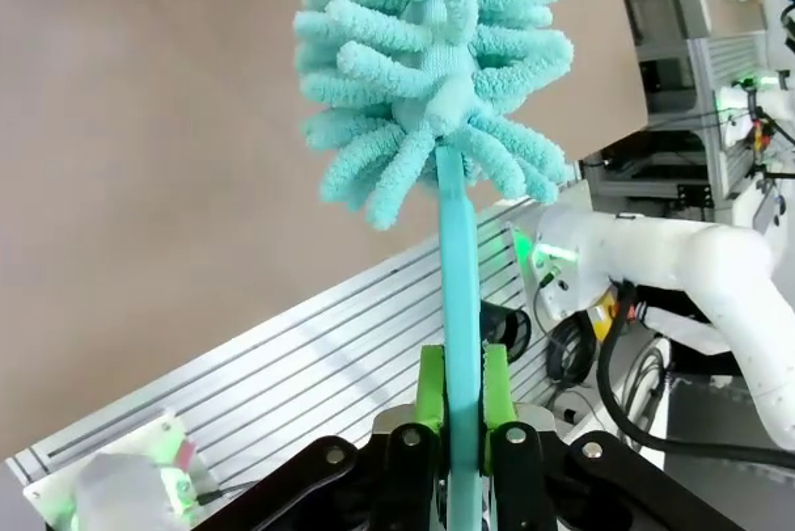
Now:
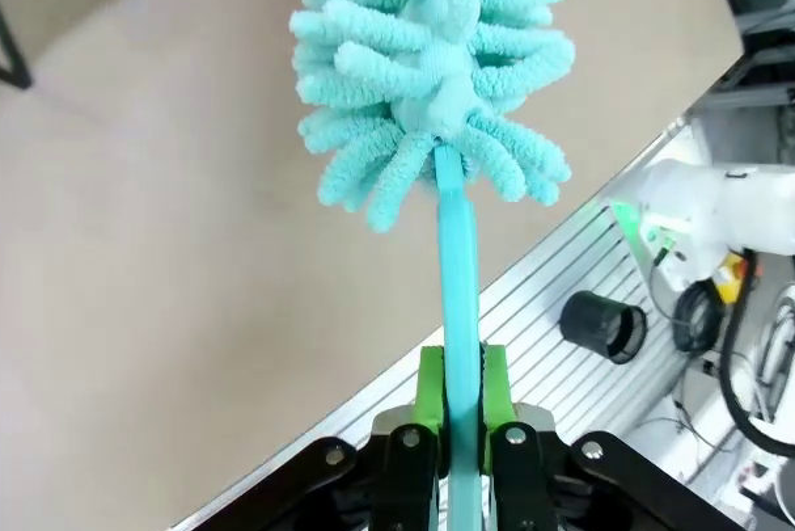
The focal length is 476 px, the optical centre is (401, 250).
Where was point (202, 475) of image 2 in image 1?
[122, 364]
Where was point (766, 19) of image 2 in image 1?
[670, 120]
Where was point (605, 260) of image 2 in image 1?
[495, 277]
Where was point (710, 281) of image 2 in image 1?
[586, 315]
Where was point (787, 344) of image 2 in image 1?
[651, 391]
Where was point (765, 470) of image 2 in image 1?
hidden
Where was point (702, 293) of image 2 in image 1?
[576, 329]
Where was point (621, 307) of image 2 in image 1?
[507, 312]
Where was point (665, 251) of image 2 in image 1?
[551, 276]
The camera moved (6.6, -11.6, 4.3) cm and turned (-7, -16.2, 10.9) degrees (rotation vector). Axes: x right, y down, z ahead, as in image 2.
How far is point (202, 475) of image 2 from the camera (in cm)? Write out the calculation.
Match in image 1: (122, 364)
Lens distortion: too large to triangulate
Depth: about 36.6 cm
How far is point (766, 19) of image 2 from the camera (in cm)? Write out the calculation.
Match in image 1: (670, 120)
Lens distortion: too large to triangulate
Depth: about 109.6 cm
